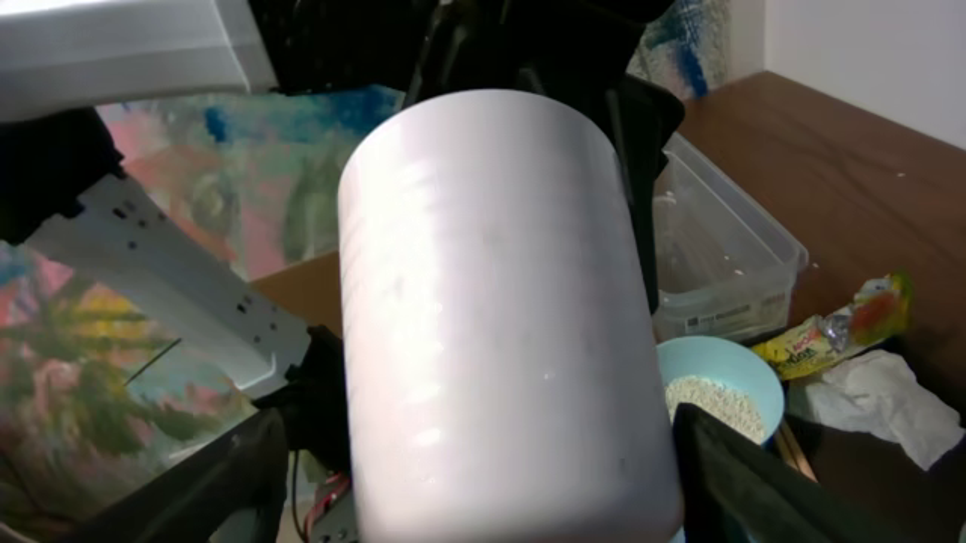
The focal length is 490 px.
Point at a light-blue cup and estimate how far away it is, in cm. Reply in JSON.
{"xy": [713, 359], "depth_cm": 43.9}
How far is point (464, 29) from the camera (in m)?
0.146
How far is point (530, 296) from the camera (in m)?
0.082
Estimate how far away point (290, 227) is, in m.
0.975
